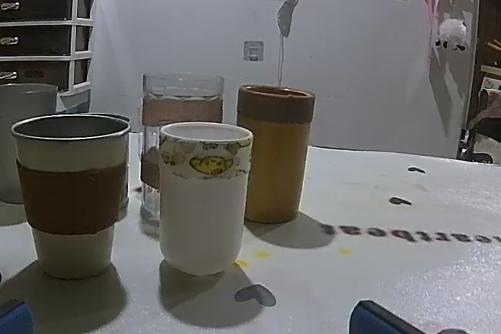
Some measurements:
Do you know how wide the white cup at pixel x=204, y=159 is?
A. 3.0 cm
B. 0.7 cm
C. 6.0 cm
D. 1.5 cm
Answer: C
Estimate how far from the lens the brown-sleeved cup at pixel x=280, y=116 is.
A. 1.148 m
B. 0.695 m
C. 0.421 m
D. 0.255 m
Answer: C
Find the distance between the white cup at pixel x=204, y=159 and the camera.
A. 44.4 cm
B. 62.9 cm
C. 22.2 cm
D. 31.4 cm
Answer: D
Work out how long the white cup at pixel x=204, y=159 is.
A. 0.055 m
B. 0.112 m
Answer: B
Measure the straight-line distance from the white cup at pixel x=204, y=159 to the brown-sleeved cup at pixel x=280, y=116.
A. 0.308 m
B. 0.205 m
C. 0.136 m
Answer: C
